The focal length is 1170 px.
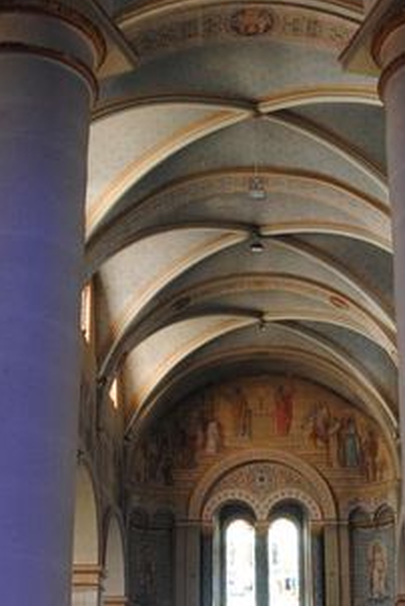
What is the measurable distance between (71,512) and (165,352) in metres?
17.6

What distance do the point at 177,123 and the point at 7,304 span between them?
374 inches

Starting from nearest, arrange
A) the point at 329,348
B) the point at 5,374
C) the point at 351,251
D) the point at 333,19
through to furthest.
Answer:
the point at 5,374
the point at 333,19
the point at 351,251
the point at 329,348

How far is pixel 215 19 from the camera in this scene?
12758 millimetres

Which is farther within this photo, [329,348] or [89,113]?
[329,348]

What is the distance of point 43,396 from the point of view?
5.24 metres

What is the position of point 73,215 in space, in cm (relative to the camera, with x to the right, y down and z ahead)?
(-62, -42, 570)

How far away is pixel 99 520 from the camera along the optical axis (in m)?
19.6

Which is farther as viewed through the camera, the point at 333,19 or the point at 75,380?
the point at 333,19

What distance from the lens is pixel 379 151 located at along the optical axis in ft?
48.4

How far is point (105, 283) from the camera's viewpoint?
1871cm

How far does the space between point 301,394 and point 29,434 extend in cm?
2146

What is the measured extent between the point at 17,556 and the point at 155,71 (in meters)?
9.24

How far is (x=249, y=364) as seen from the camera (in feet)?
84.5

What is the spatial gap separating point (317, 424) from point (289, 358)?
198 centimetres

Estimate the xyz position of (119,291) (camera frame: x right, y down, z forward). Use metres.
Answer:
(-1.33, -0.17, 18.81)

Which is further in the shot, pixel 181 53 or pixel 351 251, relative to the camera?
pixel 351 251

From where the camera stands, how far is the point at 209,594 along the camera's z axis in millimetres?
25168

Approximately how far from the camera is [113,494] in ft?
71.9

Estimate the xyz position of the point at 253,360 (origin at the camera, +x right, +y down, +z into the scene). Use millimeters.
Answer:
(1112, 1245, 25370)

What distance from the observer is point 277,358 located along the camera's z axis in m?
25.2

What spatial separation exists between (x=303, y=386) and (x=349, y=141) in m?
12.1

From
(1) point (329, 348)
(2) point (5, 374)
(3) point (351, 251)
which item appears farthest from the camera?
(1) point (329, 348)
